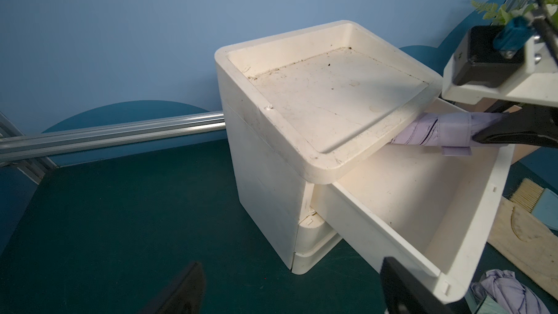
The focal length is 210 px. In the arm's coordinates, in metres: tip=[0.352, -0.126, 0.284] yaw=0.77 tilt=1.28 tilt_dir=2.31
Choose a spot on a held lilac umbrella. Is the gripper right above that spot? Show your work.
Held lilac umbrella: at (447, 129)
Going straight down, the gripper lands: below the picture
Gap right in the picture: about 0.180 m
Gap up in the picture: about 0.145 m
Picture right, in the arm's axes = (cos(yaw), sin(yaw)) = (cos(0.77), sin(0.77)) = (0.718, 0.696)
Picture up, in the arm's axes = (-sin(yaw), cos(yaw)) = (-0.696, 0.718)
Move = gap right * picture right + gap up * picture up = 0.180 * (0.718, 0.696) + 0.145 * (-0.696, 0.718) = (0.028, 0.229) m
Goal = tip + move = (0.352, -0.126) + (0.028, 0.229) = (0.380, 0.103) m
Distance to move = sqrt(0.028^2 + 0.229^2) = 0.231 m
Lined up (within 0.02 m)? 0.231 >= 0.02, so no
